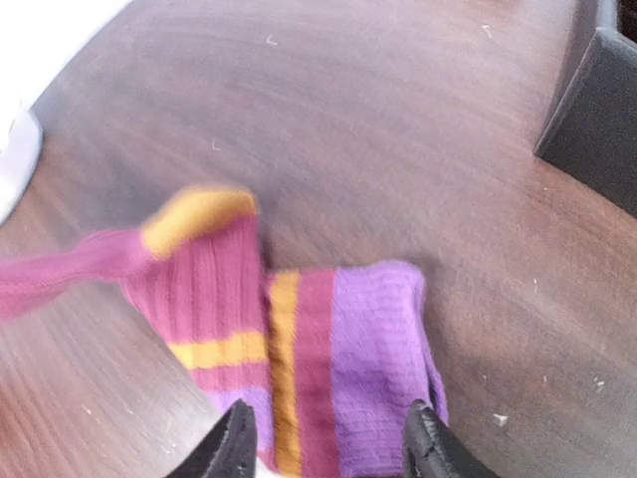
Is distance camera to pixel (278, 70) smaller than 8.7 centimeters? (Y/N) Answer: N
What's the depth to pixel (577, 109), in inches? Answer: Close to 3.9 inches.
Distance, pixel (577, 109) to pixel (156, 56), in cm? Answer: About 28.3 centimeters apart.
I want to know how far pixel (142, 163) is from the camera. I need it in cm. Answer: Looks like 18.1 centimeters.
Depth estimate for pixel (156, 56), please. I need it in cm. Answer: Approximately 22.5 centimeters.
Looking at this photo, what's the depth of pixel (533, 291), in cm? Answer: About 11.8 centimeters.
